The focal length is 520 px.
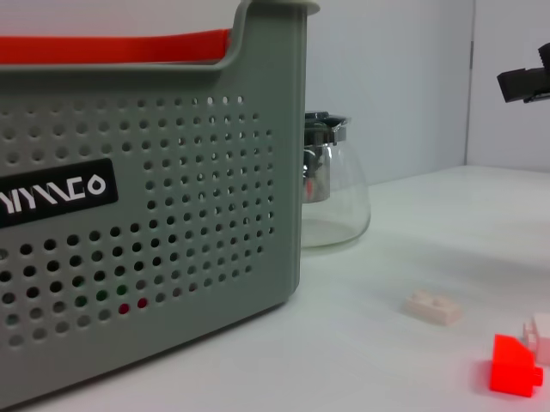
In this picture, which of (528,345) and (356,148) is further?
(356,148)

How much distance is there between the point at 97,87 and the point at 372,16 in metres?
0.564

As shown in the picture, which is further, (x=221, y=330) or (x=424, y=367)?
(x=221, y=330)

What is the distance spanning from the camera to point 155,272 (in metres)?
0.279

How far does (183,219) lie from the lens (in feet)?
0.935

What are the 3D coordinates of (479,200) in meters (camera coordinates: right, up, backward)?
(0.263, 0.011, -0.659)

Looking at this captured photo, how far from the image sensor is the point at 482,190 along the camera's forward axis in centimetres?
70.9

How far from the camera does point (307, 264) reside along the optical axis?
0.447 meters

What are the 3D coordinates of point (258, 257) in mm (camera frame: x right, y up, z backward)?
(-7, -30, -327)

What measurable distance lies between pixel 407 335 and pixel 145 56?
0.352 m

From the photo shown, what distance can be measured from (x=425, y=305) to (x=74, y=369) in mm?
214

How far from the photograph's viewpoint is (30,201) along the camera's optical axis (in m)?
0.234

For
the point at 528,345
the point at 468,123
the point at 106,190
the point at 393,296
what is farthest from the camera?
the point at 468,123

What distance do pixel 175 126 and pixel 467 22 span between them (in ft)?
2.407

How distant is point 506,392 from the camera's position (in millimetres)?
258

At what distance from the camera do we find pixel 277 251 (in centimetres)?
33.8

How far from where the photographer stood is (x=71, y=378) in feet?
0.860

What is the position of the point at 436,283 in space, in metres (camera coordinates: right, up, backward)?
(0.126, -0.056, -0.399)

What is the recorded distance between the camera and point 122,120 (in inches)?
10.01

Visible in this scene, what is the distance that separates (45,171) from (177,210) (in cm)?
7.1

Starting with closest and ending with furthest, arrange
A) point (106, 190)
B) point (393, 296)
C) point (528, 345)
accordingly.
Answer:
point (106, 190) → point (528, 345) → point (393, 296)

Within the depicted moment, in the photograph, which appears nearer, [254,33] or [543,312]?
[254,33]
